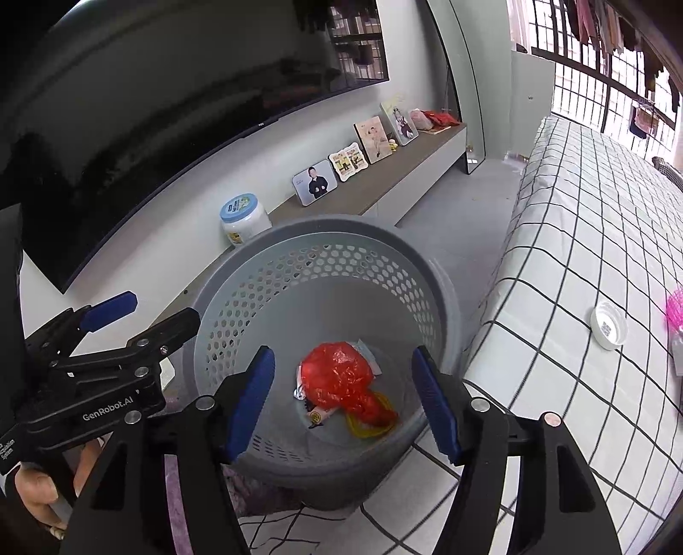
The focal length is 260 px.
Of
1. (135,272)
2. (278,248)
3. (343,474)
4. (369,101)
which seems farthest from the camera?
(369,101)

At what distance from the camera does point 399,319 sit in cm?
31.4

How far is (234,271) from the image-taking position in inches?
11.29

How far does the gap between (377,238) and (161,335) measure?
21.6 centimetres

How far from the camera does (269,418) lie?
33.9cm

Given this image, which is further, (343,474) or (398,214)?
(398,214)

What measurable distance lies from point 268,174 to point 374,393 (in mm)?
795

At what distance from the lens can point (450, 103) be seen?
4.403 ft

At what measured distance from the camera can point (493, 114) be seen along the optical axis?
144.2 centimetres

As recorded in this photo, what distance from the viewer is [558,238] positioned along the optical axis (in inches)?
7.25

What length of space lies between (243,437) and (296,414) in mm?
371

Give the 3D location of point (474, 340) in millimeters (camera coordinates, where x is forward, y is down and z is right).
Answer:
(162, 34, 90)

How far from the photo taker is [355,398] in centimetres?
34.4

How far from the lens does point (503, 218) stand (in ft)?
4.16

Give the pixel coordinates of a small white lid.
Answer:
(609, 324)

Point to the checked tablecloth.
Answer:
(576,238)

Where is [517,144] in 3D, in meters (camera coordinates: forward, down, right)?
(1.545, -1.193, 1.430)

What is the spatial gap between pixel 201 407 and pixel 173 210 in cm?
77.4

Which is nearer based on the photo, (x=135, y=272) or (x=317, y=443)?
(x=317, y=443)
